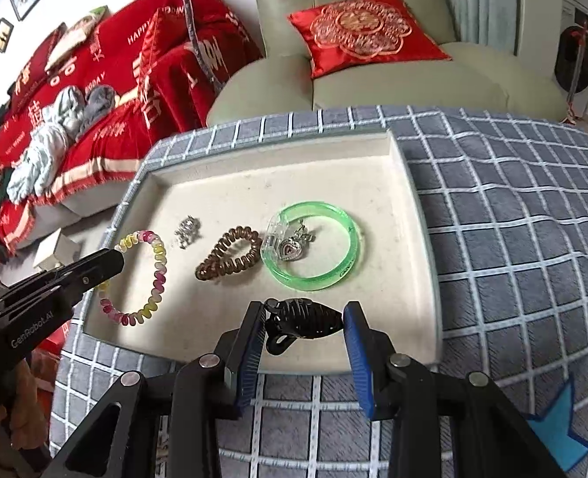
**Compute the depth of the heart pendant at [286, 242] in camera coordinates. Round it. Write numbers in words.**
twenty-one centimetres

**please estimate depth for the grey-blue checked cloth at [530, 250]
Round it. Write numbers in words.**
sixteen centimetres

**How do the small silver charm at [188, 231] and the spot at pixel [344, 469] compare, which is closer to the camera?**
the spot at pixel [344, 469]

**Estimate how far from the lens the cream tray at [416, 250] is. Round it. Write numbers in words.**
eighteen centimetres

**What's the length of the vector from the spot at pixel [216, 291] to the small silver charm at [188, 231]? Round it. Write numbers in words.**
seven centimetres

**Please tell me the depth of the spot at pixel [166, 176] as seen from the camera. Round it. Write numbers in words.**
thirty centimetres

